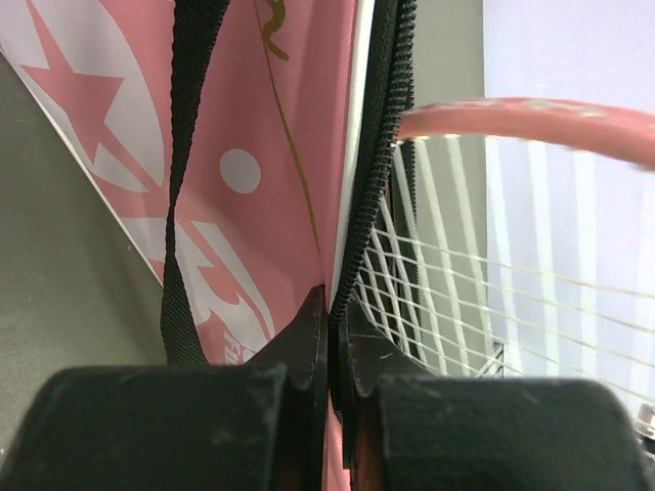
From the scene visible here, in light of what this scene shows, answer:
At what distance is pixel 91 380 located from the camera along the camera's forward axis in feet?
0.111

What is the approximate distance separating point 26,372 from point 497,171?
70.9 cm

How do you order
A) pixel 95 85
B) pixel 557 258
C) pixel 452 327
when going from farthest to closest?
pixel 557 258
pixel 452 327
pixel 95 85

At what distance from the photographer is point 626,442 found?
30 millimetres

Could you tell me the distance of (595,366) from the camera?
69.0 cm

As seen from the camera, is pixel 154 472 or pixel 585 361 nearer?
pixel 154 472

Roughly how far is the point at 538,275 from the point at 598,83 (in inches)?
12.77

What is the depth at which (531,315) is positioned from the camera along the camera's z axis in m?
0.743

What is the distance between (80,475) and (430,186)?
0.530 meters

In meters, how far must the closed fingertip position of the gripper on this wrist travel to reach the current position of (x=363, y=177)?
0.061

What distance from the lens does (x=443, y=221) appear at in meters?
0.567

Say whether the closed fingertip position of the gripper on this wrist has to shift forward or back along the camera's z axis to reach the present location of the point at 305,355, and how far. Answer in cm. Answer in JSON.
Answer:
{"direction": "back", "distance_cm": 6.5}

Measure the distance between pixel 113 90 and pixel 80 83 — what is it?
0.052 feet

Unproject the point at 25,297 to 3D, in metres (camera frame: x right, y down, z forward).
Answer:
(-0.158, 0.026, 0.203)

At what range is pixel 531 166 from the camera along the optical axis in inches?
26.93

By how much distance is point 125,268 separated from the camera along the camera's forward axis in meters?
0.241

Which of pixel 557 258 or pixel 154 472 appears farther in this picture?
pixel 557 258

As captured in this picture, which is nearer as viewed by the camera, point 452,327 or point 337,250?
point 337,250

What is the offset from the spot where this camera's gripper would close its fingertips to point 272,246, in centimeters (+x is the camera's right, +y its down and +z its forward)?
(-2.5, -1.9, 1.1)

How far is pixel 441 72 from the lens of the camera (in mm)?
532

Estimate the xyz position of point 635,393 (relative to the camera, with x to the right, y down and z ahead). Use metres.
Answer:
(0.504, 0.245, 0.659)

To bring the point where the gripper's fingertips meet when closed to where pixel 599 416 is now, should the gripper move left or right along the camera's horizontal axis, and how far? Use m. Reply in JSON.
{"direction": "right", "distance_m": 0.020}

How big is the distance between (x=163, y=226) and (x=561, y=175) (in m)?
0.645

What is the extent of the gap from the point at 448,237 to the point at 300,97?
49.5 cm

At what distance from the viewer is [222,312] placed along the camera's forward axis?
20.5cm

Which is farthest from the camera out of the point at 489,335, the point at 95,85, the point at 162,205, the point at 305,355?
the point at 489,335

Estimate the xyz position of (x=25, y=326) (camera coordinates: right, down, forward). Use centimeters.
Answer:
(-15.9, 4.2, 20.4)
